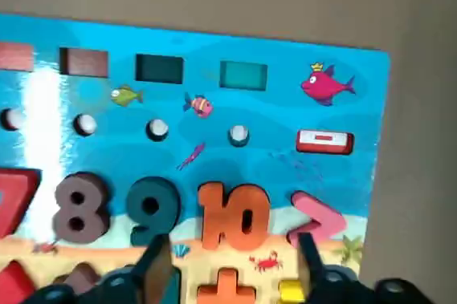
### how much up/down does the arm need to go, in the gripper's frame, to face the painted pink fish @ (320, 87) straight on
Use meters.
Up: 0.078 m

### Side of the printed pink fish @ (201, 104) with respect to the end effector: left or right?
Left

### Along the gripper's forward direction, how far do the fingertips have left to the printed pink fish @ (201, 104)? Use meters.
0.023 m

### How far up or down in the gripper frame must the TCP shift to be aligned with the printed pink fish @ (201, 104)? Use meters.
Up: 0.068 m

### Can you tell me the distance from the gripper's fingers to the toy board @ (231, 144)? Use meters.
0.053 m

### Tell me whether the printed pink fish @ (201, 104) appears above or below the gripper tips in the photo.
Above

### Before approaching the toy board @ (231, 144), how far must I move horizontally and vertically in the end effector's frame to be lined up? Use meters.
Left: 0.004 m and up: 0.046 m

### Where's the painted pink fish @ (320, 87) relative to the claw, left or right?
Right

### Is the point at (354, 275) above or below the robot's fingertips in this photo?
Below

